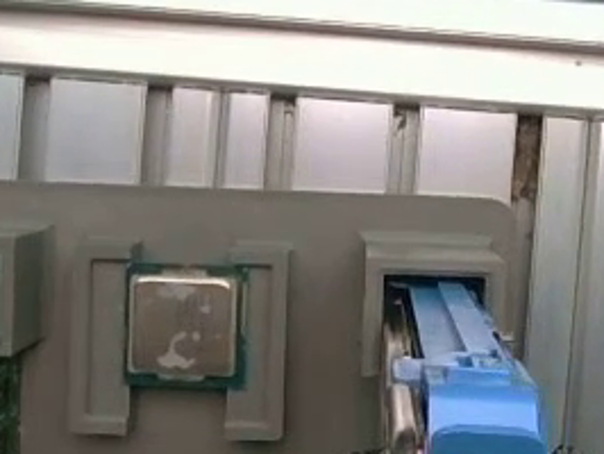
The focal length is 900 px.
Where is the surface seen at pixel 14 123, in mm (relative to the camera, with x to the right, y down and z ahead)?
(-92, -34, 295)

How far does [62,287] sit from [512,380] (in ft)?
0.56

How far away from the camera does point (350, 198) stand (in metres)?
0.28

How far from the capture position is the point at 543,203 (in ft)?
0.93

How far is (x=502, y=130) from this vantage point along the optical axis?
0.928ft

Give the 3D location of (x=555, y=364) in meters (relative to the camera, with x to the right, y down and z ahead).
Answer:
(0.082, 0.044, 0.288)

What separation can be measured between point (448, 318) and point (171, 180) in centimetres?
12.7

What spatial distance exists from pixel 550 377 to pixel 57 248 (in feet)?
0.53

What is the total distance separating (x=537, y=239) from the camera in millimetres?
285

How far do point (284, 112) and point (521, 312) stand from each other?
100 millimetres

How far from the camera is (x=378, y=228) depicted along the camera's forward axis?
281 millimetres

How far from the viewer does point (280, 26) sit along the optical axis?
0.29 metres

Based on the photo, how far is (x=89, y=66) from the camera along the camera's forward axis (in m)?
0.29

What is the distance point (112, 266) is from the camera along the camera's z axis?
28.0 cm

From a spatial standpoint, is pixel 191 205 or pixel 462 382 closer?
pixel 462 382

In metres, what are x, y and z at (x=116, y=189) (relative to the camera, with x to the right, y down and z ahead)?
(-0.057, -0.012, 0.285)

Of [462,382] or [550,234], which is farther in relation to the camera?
[550,234]

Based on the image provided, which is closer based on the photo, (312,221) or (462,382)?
(462,382)

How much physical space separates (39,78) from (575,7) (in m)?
0.17

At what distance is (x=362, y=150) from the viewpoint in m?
0.29

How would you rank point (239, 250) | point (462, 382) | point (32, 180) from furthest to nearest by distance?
point (32, 180), point (239, 250), point (462, 382)

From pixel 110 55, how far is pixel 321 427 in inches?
5.35

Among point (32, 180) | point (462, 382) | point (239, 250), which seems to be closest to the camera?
point (462, 382)
